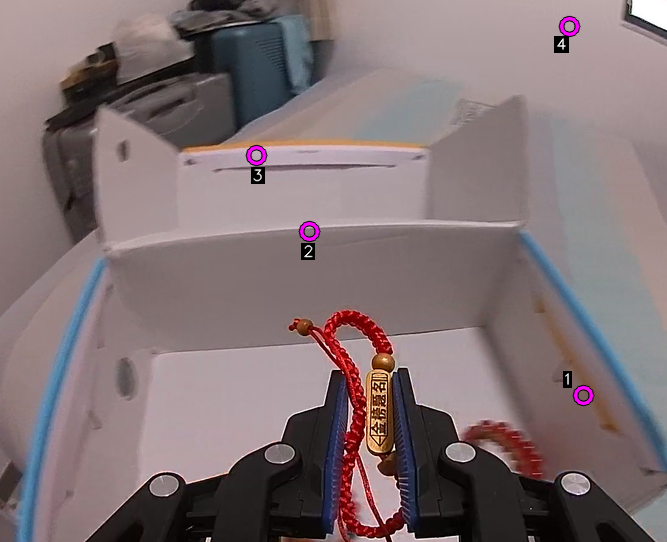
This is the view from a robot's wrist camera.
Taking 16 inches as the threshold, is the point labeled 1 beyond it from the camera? No.
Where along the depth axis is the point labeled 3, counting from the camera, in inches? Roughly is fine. Around 19 inches.
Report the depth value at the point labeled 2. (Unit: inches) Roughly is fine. Around 11 inches.
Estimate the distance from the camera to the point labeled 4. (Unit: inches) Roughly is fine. Around 33 inches.
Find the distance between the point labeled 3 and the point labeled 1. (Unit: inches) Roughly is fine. Around 18 inches.
